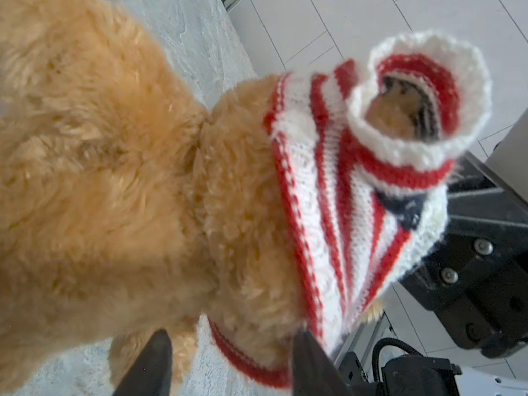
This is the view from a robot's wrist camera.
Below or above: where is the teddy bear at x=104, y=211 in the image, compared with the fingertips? above
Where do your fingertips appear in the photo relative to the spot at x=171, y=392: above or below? above
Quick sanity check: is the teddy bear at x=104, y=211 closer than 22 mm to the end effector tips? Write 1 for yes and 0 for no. 0
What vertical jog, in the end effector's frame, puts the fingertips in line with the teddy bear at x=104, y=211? up: 27 mm
